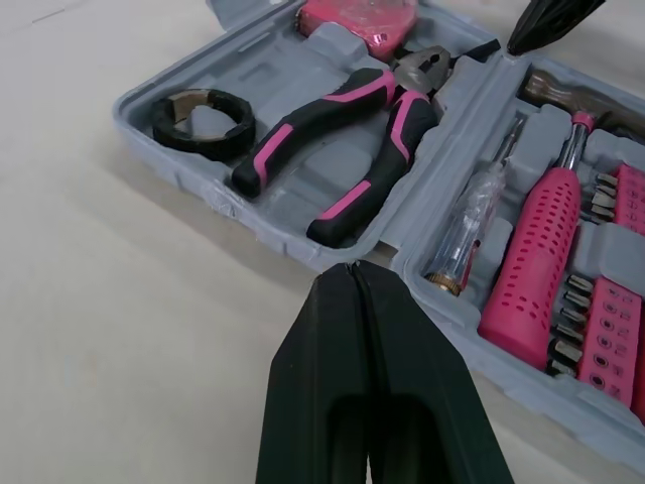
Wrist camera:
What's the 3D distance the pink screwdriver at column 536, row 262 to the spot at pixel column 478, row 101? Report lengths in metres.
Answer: Straight line: 0.096 m.
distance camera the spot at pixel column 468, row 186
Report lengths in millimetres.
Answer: The camera is 169 mm from the spot at pixel column 468, row 186.
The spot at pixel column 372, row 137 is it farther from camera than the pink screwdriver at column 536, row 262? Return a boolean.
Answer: true
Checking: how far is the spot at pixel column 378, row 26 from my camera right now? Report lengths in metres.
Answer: Estimated at 0.224 m.
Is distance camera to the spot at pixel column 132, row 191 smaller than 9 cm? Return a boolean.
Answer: false
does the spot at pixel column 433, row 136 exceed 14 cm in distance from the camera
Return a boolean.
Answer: true
